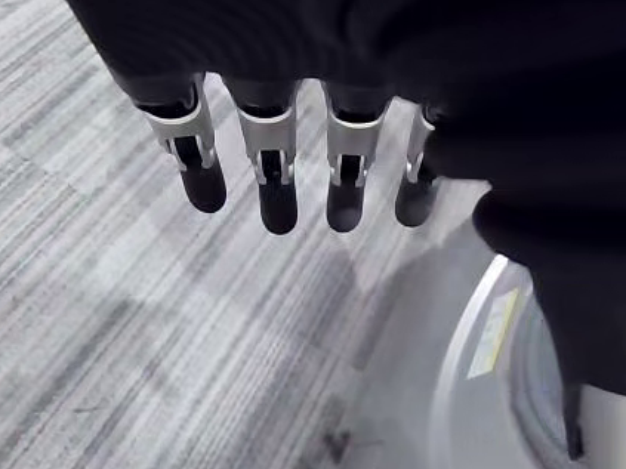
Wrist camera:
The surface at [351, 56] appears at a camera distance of 8.0 cm.
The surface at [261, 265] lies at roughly 60.3 cm from the camera.
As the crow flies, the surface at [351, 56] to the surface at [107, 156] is 60.5 cm.
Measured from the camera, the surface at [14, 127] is 61.1 cm away.
